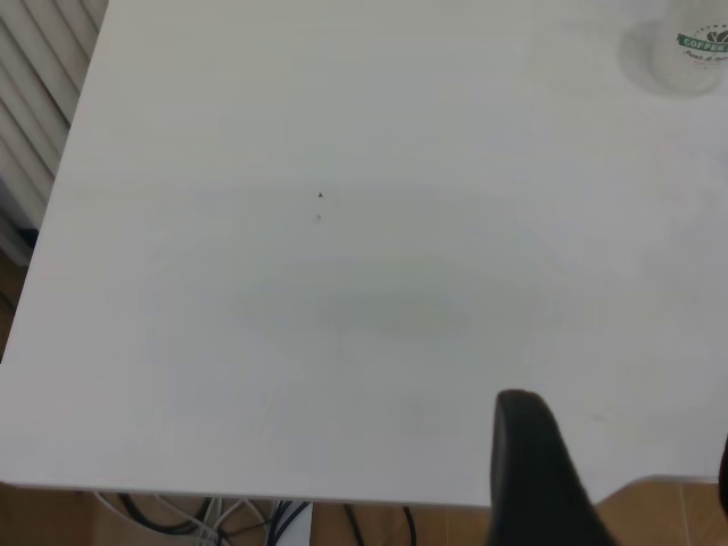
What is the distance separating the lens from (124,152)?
58.3 centimetres

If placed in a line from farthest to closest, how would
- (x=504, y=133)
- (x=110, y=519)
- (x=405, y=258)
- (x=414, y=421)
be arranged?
(x=110, y=519) > (x=504, y=133) > (x=405, y=258) > (x=414, y=421)

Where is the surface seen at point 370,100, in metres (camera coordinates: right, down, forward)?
(-0.001, -0.155, 0.597)

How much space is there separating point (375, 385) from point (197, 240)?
183mm

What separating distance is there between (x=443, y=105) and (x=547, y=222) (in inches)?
5.47

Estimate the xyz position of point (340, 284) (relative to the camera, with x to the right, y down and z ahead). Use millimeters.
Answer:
(-24, 3, 524)

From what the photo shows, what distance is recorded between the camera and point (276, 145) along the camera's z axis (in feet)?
1.905

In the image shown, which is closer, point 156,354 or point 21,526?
point 156,354

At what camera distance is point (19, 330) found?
51.8 cm

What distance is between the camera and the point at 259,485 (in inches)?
18.25

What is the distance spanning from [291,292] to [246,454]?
0.400 feet

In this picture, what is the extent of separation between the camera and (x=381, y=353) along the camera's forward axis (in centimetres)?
49.9

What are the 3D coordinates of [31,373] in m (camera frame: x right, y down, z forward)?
(-0.243, 0.066, 0.503)

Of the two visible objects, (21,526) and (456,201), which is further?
(21,526)

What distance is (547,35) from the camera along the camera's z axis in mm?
620

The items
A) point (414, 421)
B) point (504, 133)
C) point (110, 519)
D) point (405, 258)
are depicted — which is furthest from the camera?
point (110, 519)

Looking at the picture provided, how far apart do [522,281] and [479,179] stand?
9.5cm

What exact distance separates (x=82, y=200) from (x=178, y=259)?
99 mm

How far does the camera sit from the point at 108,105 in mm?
605

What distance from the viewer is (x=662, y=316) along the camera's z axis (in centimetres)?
50.3

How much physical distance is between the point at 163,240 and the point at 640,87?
0.414 metres

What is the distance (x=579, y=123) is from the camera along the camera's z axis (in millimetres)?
578

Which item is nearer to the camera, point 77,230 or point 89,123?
point 77,230
